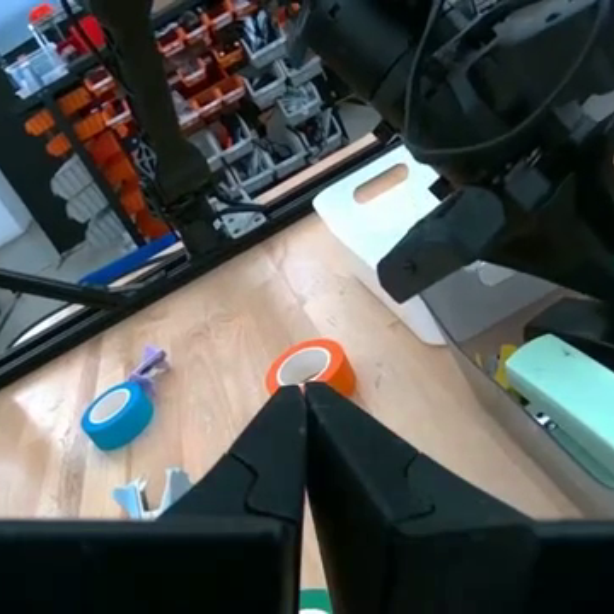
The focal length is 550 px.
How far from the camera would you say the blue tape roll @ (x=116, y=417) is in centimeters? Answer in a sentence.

It's 47.4 centimetres away.

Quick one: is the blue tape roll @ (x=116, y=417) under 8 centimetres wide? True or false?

true

